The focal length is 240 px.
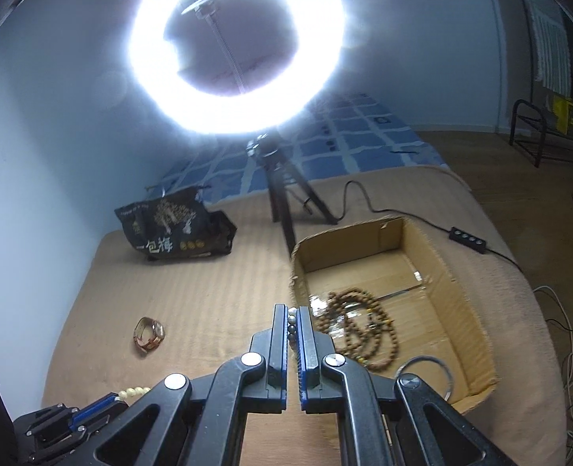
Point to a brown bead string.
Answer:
(358,329)

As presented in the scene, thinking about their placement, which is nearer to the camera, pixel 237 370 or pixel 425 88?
pixel 237 370

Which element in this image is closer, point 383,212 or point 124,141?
point 383,212

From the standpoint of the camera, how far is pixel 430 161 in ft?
1.726

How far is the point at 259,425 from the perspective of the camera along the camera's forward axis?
0.210 m

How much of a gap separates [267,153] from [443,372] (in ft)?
1.159

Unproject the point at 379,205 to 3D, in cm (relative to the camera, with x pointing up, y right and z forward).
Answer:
(5.3, 17.6, 43.5)

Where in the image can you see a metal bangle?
(427, 373)

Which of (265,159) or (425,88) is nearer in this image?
(265,159)

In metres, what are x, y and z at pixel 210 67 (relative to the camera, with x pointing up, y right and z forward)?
(0.209, -0.094, 0.242)

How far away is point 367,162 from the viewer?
58.7 cm

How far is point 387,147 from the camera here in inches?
24.86

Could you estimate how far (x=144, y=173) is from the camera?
2.730ft

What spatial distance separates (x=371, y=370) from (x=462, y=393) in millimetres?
115

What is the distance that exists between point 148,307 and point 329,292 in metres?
0.330

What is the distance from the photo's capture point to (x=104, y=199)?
62.5cm

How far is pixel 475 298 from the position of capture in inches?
9.75

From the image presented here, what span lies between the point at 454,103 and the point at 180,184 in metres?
1.785

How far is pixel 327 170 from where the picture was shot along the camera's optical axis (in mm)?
599
